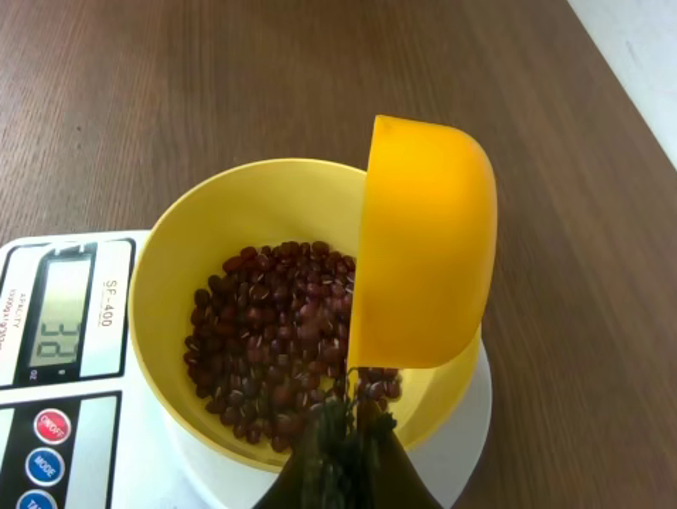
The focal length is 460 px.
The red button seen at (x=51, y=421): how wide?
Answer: 0.5in.
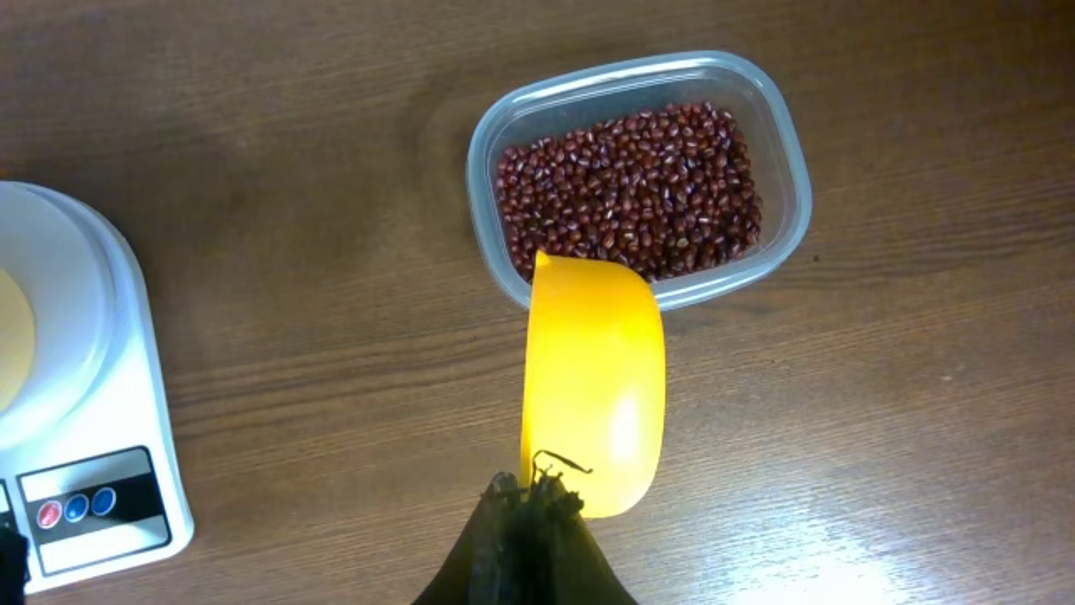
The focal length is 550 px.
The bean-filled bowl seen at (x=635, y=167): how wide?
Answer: 6.4in.
